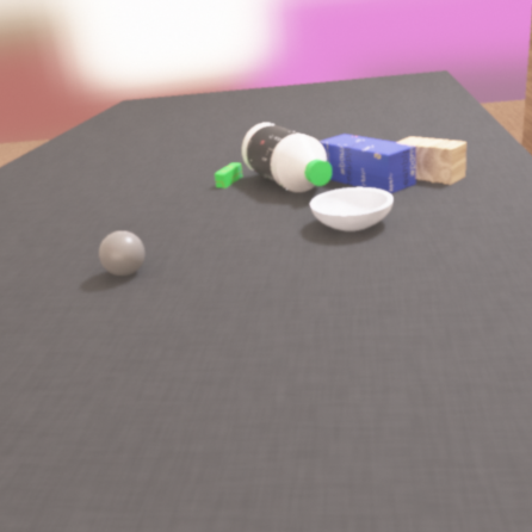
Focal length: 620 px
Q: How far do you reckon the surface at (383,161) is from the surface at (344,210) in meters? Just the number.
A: 0.091
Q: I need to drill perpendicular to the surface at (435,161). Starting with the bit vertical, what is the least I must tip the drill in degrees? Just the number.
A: 90
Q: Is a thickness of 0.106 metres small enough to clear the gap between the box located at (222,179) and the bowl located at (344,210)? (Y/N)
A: Y.
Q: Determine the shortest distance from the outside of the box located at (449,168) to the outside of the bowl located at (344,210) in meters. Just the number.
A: 0.121
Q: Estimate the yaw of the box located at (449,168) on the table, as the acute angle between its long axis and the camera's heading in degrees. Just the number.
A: 43
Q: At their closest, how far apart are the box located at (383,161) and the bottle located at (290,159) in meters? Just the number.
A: 0.010
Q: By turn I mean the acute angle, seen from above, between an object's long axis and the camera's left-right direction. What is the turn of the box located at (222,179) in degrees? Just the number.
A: 65
